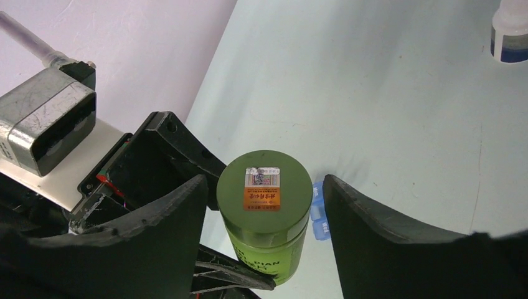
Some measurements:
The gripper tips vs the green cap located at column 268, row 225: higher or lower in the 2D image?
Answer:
The gripper tips are higher in the 2D image.
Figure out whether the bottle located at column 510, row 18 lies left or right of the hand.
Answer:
It's right for the bottle located at column 510, row 18.
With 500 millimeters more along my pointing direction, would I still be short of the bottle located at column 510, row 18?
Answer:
no
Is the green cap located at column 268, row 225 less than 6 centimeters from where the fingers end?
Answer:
yes
